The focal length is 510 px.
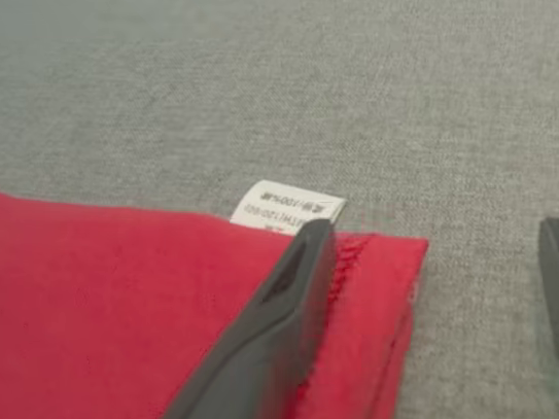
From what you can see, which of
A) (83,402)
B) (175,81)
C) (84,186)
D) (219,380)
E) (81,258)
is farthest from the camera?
(175,81)

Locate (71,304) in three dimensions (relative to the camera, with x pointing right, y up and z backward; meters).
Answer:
(-0.044, -0.020, -0.128)

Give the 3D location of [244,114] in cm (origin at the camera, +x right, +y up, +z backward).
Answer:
(-1.1, 3.0, -16.7)

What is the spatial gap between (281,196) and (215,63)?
7.8 cm

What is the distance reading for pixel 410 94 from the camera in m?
0.153

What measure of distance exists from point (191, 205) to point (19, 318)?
0.044 m

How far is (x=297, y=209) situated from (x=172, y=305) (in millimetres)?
35

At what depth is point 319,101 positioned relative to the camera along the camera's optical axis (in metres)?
0.162

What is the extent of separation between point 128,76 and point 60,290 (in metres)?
0.096

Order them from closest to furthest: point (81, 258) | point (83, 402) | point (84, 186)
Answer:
point (83, 402) < point (81, 258) < point (84, 186)

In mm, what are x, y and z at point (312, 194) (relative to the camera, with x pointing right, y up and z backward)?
(8, 4, -135)

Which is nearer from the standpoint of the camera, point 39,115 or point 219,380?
point 219,380

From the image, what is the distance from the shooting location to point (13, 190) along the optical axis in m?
0.172

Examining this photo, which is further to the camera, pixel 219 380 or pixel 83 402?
pixel 83 402

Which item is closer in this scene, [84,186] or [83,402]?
[83,402]

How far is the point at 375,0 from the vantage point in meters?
0.201

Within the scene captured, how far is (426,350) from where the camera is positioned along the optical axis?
0.100 metres

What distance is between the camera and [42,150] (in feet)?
0.599

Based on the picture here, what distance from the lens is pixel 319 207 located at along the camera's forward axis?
13.0cm

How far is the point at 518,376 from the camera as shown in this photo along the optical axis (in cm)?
9.1

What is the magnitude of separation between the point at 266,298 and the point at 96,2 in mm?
222

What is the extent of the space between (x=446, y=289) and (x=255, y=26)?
0.467 feet

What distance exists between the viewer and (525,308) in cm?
9.8
